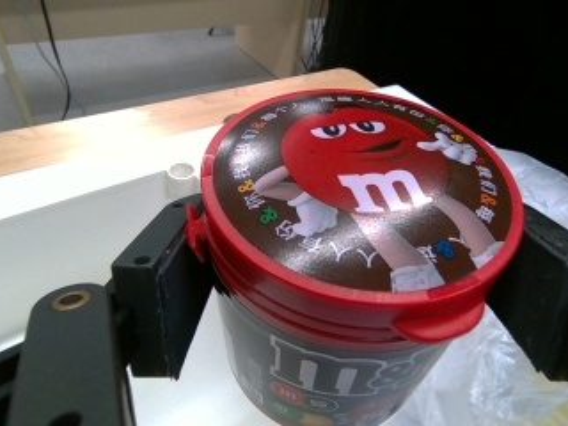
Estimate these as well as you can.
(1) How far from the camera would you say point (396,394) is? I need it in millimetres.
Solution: about 88 mm
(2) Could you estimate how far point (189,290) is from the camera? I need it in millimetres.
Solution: about 87 mm
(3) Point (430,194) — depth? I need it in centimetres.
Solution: about 7.8 cm
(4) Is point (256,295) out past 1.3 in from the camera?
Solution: yes
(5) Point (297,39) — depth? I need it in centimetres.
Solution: about 177.9 cm
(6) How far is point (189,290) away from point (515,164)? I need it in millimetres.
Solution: about 336 mm
